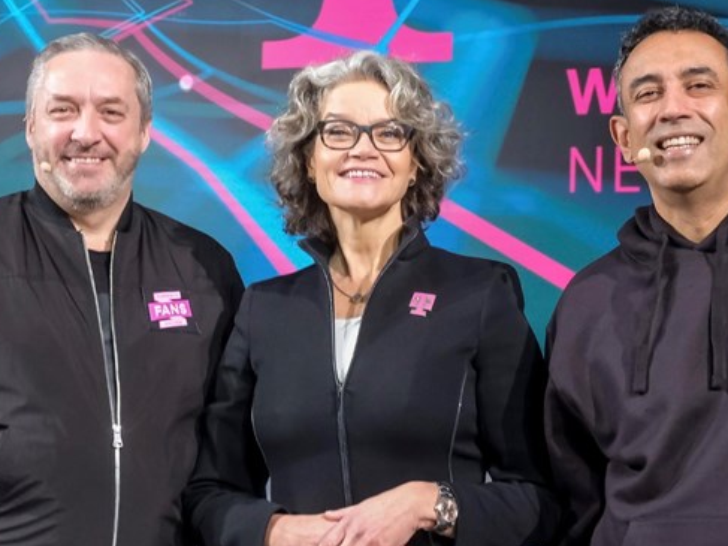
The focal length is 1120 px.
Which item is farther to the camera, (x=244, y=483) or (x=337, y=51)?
(x=337, y=51)

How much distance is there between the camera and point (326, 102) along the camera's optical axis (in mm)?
1984

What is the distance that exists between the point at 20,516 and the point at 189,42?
272 cm

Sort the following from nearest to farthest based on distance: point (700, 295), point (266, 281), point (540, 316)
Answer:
1. point (700, 295)
2. point (266, 281)
3. point (540, 316)

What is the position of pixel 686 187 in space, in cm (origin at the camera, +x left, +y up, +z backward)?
(-50, 13, -174)

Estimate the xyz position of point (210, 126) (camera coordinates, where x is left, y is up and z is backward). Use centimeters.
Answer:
(57, 55, -418)

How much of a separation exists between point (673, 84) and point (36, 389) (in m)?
1.15

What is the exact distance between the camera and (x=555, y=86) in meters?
3.82

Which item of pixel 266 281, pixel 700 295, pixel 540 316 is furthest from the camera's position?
pixel 540 316

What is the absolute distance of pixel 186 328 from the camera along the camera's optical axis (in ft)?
6.63

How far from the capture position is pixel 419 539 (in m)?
1.74

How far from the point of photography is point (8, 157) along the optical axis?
14.3 feet

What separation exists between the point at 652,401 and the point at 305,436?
21.5 inches

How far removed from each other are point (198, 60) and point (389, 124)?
2.45 m

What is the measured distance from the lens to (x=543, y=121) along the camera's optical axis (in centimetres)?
383

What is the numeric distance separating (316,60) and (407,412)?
248cm

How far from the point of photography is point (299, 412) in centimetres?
181

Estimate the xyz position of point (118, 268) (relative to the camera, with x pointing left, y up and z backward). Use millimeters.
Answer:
(442, 8, -2022)

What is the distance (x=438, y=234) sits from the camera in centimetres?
389

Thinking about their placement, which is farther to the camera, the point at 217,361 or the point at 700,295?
the point at 217,361

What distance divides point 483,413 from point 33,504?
754 millimetres

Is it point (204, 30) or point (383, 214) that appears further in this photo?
point (204, 30)

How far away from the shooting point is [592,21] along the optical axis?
149 inches
